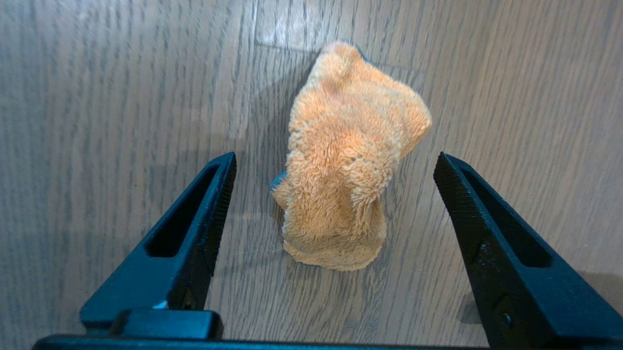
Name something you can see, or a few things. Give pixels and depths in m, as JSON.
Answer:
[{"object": "fluffy cloth", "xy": [348, 160], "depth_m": 0.167}]

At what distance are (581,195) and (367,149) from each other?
298 millimetres

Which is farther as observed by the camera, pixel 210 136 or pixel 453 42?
pixel 453 42

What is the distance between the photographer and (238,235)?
0.241 meters

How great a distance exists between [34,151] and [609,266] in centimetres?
54.2

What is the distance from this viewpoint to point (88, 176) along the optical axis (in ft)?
0.685

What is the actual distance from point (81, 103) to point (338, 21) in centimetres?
18.3

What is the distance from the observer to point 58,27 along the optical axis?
0.190 meters

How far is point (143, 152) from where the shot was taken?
0.700 feet

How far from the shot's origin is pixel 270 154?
233 millimetres

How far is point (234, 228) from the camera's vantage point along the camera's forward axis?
0.784ft

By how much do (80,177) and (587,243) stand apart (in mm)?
474

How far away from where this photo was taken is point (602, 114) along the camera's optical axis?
1.014ft

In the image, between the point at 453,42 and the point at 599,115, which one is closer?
the point at 453,42

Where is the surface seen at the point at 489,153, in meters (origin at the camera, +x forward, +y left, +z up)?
(0.283, -0.164, 0.018)

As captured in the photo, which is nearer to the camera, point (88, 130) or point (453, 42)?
point (88, 130)

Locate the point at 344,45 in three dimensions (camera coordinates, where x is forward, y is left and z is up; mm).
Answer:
(219, -24, 90)

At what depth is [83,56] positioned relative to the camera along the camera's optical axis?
19.5 centimetres
